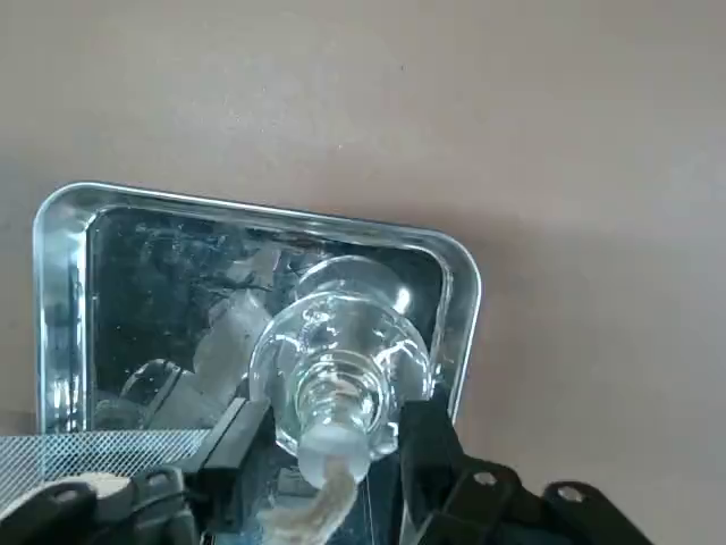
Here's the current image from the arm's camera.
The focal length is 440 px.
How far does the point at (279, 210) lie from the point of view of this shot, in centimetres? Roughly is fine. about 19 cm
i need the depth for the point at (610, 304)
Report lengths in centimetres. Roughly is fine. about 22 cm
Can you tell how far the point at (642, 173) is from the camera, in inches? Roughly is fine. about 8 in
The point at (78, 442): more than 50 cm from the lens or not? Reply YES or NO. NO
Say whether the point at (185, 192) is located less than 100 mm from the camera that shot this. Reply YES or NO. NO
